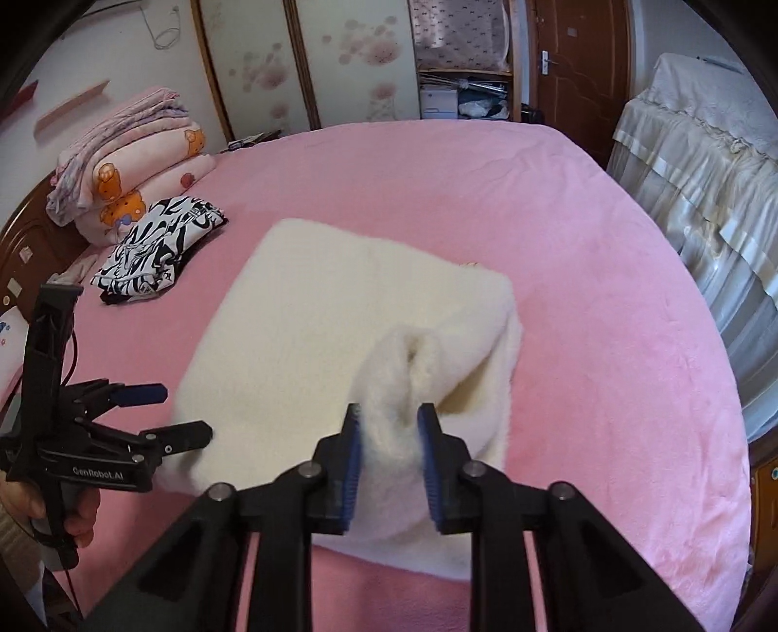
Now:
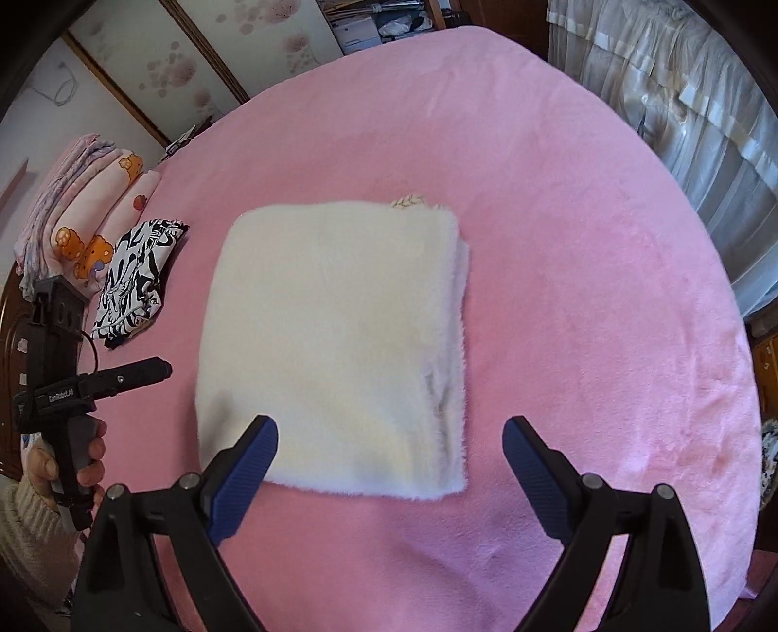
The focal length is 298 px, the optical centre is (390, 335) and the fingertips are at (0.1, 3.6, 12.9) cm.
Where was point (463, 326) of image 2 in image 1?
[509, 410]
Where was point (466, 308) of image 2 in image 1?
[513, 393]
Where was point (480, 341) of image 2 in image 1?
[524, 429]
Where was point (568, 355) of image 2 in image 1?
[604, 459]
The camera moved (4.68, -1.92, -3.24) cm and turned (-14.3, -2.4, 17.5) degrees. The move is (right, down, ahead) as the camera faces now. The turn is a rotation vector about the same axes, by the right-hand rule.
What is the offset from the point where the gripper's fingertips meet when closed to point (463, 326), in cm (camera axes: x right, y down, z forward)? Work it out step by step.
Match in image 1: (509, 410)
Lens distortion: too large to triangulate
Depth ~ 25.7 cm
Right of the camera = (x - centre x) * depth / focal length = (463 - 390) * 25.7 / 298 = 6.3 cm
Down from the camera = (y - centre y) * depth / focal length = (326 - 335) * 25.7 / 298 = -0.8 cm
From the fingertips = (right, down, depth) - fingertips = (6.3, -0.8, 25.7) - (0.1, 3.6, 12.9) = (6.2, -4.4, 12.8) cm
Is that point where the fingertips would close? no
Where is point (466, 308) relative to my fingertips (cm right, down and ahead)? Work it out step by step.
Match in image 1: (513, 393)
Lens distortion: too large to triangulate
Depth ~ 26.7 cm
Right of the camera ~ 7.0 cm
Down from the camera ~ -2.4 cm
From the fingertips = (right, down, depth) - fingertips = (7.0, -2.4, 26.7) - (0.1, 3.6, 12.9) = (6.9, -6.0, 13.8) cm
Is that point where the fingertips would close? no
